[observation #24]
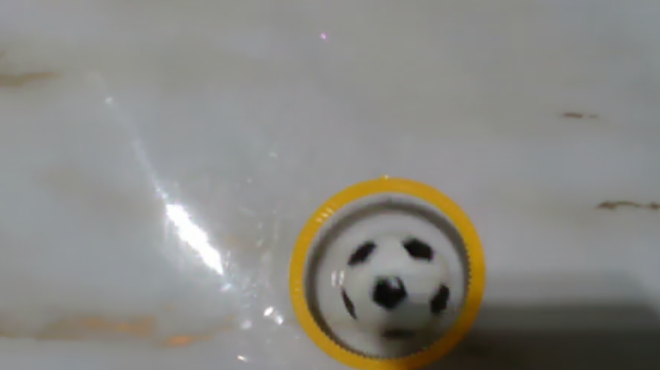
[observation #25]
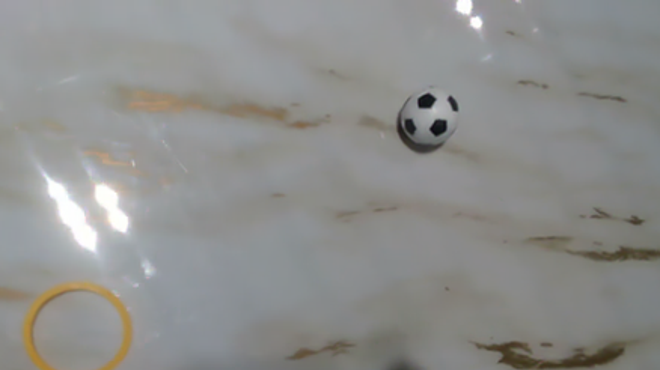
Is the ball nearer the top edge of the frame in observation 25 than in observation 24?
yes
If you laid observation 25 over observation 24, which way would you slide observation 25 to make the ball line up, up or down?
down
